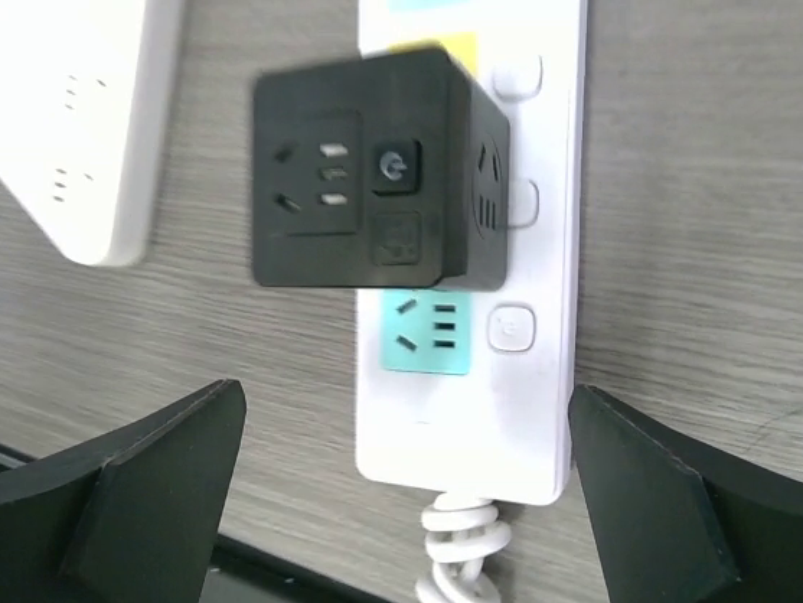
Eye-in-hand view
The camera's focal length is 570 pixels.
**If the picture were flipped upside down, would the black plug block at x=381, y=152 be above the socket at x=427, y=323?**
No.

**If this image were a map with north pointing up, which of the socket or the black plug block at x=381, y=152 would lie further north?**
The black plug block.

